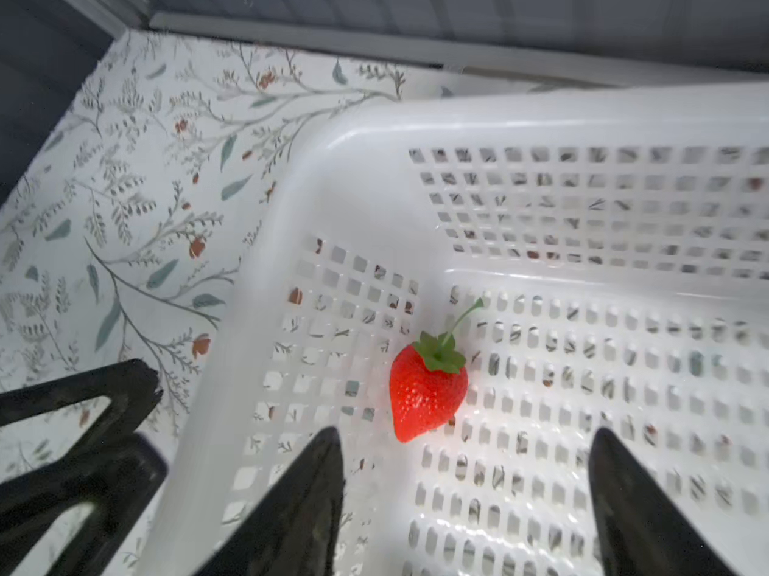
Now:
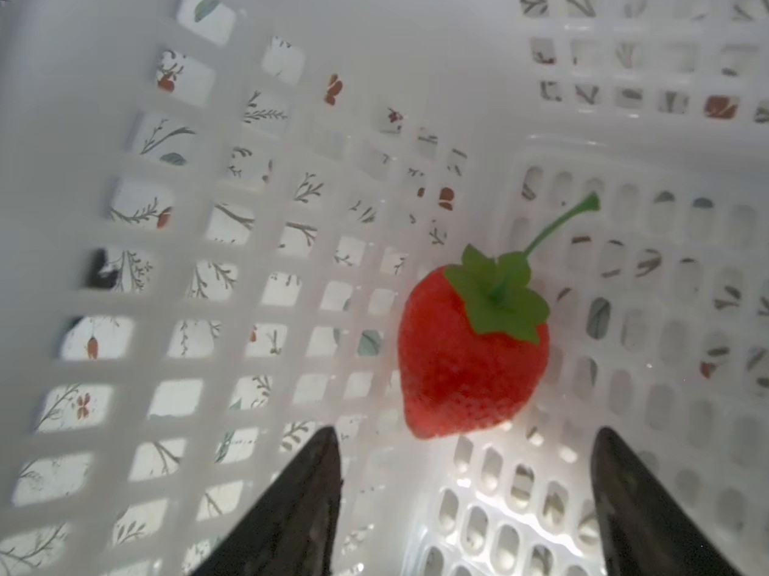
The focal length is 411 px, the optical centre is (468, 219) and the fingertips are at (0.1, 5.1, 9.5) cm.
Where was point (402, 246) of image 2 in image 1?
[387, 336]
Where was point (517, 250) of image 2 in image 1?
[448, 330]
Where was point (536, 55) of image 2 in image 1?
[448, 233]
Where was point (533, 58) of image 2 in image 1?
[446, 234]
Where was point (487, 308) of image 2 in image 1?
[434, 360]
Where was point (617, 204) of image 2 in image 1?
[498, 303]
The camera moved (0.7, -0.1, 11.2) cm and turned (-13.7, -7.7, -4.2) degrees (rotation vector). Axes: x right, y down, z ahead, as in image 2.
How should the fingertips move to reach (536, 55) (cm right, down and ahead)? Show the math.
Match in image 1: (448, 233)
Lens distortion: small, but non-square pixels can throw off triangulation
Depth ≈ 11.0 cm
Right of the camera ≈ 1.8 cm
Down from the camera ≈ -4.1 cm
Offset = (right, down, depth) - fingertips = (1.8, -4.1, 11.0) - (0.1, 5.1, 9.5) = (1.7, -9.2, 1.5) cm
Between the fingers? no
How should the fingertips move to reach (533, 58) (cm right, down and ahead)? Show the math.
Match in image 1: (446, 234)
Lens distortion: small, but non-square pixels can throw off triangulation
Depth ≈ 11.1 cm
Right of the camera ≈ 1.7 cm
Down from the camera ≈ -4.1 cm
Offset = (right, down, depth) - fingertips = (1.7, -4.1, 11.1) - (0.1, 5.1, 9.5) = (1.6, -9.2, 1.6) cm
Between the fingers? no
